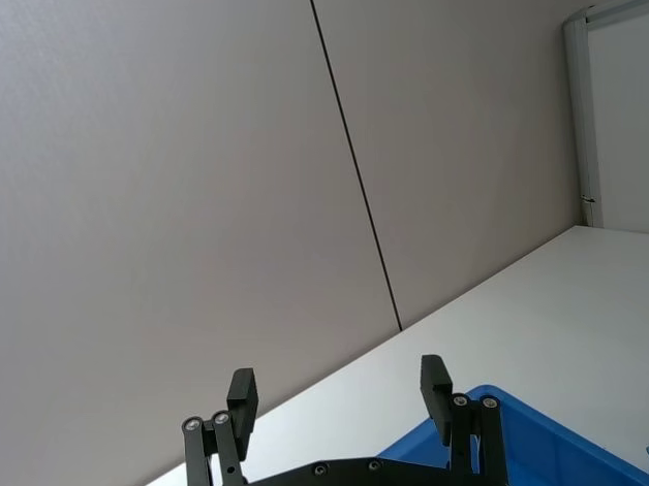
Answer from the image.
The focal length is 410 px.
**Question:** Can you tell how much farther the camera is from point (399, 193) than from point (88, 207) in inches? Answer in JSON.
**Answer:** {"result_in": 6.7}

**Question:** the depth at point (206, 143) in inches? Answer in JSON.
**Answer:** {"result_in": 17.6}

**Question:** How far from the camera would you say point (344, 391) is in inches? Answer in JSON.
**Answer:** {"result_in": 20.3}

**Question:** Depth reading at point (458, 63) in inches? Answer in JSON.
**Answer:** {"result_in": 22.9}

